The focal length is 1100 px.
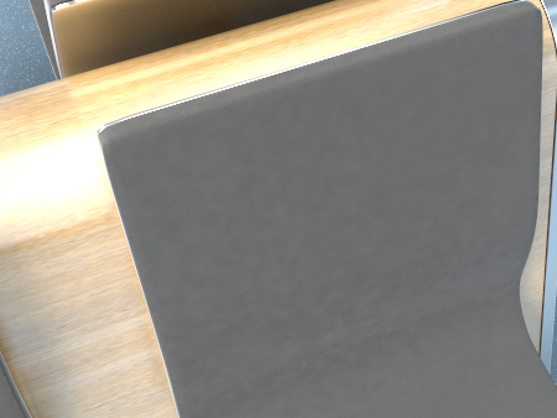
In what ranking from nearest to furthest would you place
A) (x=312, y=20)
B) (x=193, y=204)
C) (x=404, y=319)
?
(x=193, y=204)
(x=312, y=20)
(x=404, y=319)

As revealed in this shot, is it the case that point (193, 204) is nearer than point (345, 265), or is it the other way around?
point (193, 204)

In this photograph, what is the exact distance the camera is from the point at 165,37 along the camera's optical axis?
1424 mm

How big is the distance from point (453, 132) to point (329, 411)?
455 millimetres

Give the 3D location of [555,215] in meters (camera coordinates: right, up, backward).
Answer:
(0.38, -0.01, -1.49)

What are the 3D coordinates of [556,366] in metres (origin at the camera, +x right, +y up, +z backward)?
(0.49, -0.28, -1.91)

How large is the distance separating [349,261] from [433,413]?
31cm

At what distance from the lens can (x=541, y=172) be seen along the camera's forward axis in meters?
1.42

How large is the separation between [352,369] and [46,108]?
54 cm

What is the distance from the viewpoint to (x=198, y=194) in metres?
1.16

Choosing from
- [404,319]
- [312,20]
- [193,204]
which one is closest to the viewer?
[193,204]

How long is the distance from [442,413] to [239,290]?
0.39 metres

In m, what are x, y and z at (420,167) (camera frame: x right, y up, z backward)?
(0.16, 0.05, -1.24)

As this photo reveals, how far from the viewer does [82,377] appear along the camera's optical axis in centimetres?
136

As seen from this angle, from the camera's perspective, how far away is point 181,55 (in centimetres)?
127

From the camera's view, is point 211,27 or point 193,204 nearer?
point 193,204

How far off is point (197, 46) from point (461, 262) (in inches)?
16.7

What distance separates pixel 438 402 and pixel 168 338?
1.38 ft

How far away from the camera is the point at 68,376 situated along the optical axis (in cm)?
135

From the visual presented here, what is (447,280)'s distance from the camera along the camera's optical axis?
1.40 m

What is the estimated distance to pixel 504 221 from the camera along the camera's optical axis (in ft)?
4.42

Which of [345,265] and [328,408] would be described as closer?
[345,265]

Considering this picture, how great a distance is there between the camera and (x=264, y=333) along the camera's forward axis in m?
1.32
